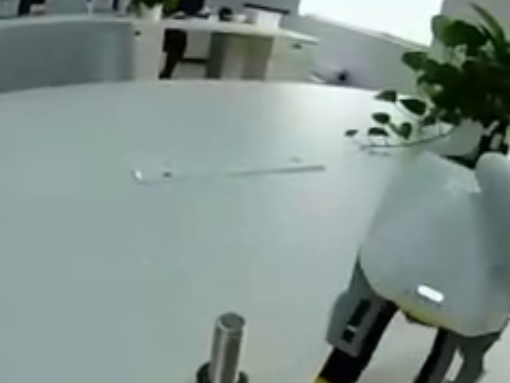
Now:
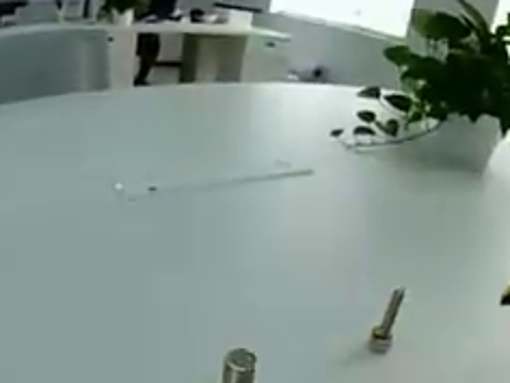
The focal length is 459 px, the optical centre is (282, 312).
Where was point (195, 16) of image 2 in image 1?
[224, 15]
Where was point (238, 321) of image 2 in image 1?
[235, 294]
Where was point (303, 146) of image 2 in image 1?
[318, 143]
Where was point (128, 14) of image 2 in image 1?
[157, 9]
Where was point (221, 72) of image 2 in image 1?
[246, 71]
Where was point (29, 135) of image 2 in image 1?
[52, 119]
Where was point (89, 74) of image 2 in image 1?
[115, 66]
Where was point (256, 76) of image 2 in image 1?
[280, 76]
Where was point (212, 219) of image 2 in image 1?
[222, 205]
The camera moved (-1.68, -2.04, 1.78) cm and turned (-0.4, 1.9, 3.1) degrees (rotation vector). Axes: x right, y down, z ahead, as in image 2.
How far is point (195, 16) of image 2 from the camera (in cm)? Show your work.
In image 1: (224, 15)
Lens distortion: too large to triangulate
Estimated depth ~ 288.1 cm
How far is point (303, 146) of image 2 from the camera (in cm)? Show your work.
In image 1: (318, 143)
Lens distortion: too large to triangulate
Estimated depth ~ 78.8 cm
